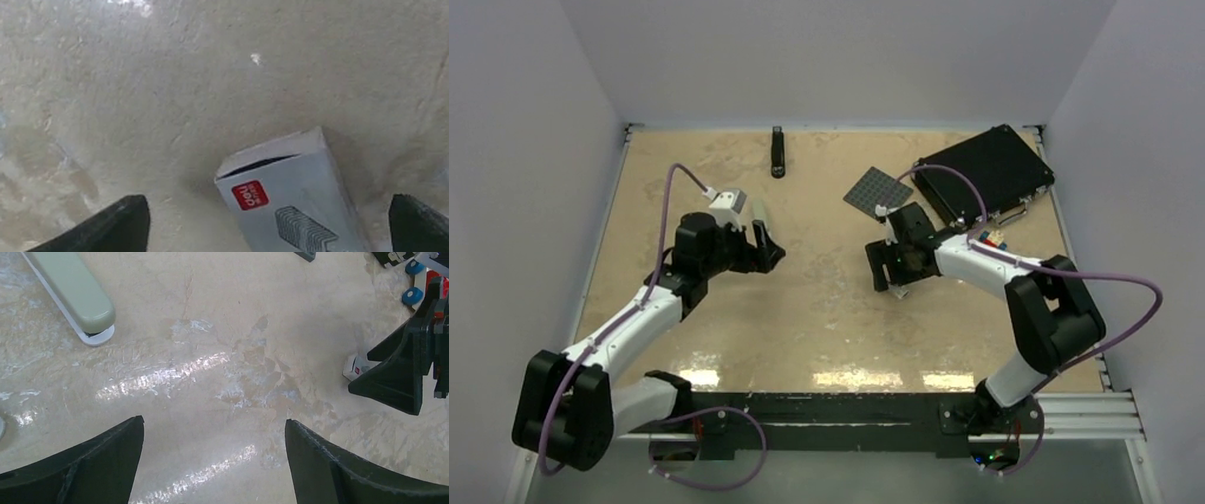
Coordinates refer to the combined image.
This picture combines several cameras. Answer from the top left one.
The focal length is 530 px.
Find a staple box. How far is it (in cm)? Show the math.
Pixel: (296, 243)
Opposite edges: (254, 251), (354, 209)
Apparent span = √((354 - 254)² + (251 - 209)²) = 108 px
True span ≈ 3.2 cm
Depth = focal length · true span / apparent span = 530 · 3.2 / 108 = 15.7 cm
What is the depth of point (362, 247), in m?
0.15
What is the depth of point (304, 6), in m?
0.14
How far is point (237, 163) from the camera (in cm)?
14.9
